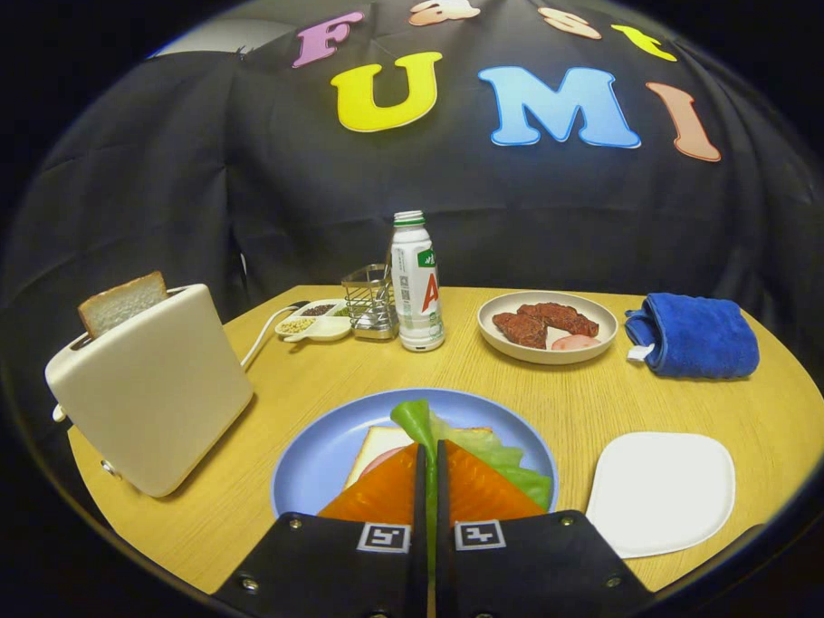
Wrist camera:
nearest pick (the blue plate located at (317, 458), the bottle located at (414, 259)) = blue plate
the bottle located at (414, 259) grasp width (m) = 0.060
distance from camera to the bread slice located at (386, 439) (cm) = 20.7
